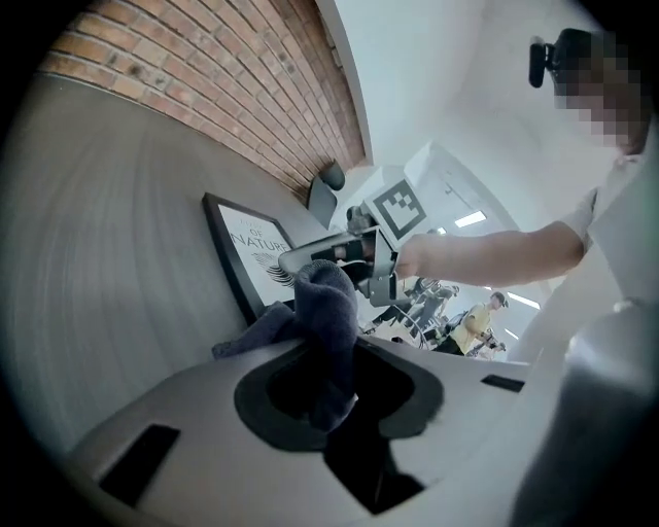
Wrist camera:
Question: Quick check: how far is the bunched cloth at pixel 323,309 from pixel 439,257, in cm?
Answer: 18.7

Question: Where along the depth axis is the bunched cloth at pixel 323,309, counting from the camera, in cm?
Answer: 9.4

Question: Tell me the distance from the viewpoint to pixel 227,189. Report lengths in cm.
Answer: 26.6

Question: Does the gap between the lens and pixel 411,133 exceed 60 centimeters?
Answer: yes

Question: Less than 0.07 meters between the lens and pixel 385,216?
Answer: no

